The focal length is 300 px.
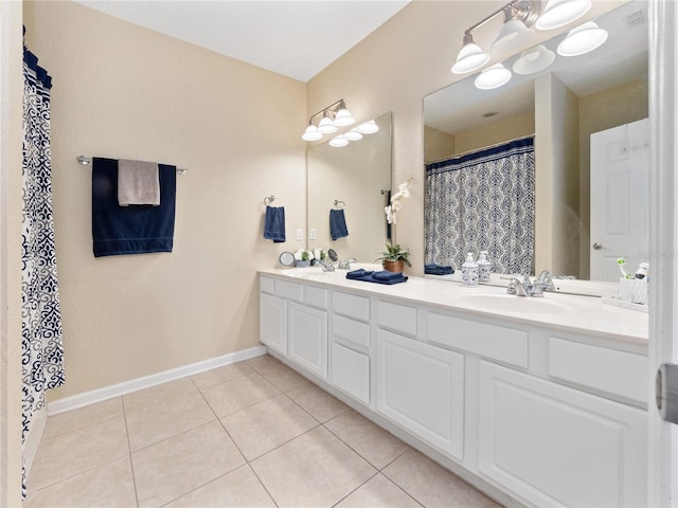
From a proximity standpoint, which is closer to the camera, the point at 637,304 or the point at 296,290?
the point at 637,304

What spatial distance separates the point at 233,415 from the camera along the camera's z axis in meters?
1.89

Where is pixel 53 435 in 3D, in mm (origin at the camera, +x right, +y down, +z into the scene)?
(-1628, 1036, 1715)

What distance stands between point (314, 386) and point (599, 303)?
1.79m

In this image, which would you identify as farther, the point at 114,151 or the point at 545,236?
the point at 114,151

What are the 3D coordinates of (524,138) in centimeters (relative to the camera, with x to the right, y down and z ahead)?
(98, -61, 159)

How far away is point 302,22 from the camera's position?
2211 mm

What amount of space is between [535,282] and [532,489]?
0.87 metres

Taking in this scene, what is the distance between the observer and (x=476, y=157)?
179 centimetres

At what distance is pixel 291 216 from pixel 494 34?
6.72 ft

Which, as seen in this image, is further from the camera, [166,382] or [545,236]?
[166,382]

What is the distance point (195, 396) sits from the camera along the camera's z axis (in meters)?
2.12

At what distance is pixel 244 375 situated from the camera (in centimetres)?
244

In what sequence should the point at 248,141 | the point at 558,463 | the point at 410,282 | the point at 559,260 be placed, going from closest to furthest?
the point at 558,463 → the point at 559,260 → the point at 410,282 → the point at 248,141

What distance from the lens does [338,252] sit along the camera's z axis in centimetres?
280

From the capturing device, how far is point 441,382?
1.32 metres

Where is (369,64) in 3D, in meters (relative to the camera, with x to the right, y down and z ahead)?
(0.24, -1.52, 2.40)

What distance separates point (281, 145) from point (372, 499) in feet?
8.97

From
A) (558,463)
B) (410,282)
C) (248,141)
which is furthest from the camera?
(248,141)

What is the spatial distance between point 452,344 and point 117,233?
2246mm

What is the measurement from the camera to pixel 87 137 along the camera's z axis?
2.01 meters

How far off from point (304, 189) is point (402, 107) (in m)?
1.27

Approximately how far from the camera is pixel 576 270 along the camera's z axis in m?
1.43
